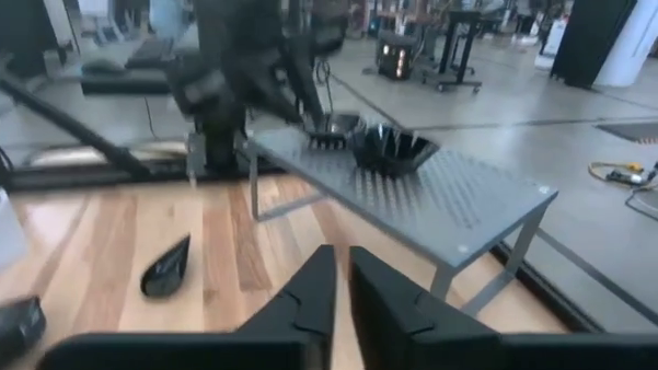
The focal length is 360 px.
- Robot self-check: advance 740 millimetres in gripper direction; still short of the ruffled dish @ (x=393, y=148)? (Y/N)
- N
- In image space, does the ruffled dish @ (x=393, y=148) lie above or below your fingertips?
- above
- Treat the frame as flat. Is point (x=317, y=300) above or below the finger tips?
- below
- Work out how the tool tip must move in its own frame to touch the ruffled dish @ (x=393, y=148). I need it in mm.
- right by 90 millimetres; down by 35 millimetres; forward by 318 millimetres
